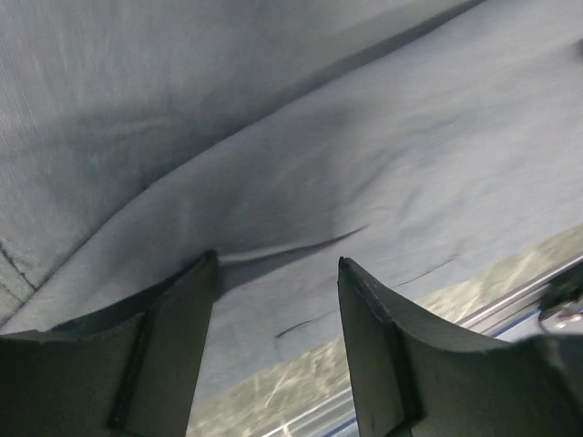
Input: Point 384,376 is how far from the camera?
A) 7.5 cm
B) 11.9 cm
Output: A) 7.5 cm
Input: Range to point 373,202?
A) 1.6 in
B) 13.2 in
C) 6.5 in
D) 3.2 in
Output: C) 6.5 in
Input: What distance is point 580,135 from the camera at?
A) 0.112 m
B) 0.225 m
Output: B) 0.225 m
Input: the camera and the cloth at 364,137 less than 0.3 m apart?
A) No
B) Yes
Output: B) Yes
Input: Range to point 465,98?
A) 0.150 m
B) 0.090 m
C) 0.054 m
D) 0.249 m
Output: A) 0.150 m
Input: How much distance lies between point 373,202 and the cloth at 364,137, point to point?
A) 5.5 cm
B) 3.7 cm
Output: B) 3.7 cm
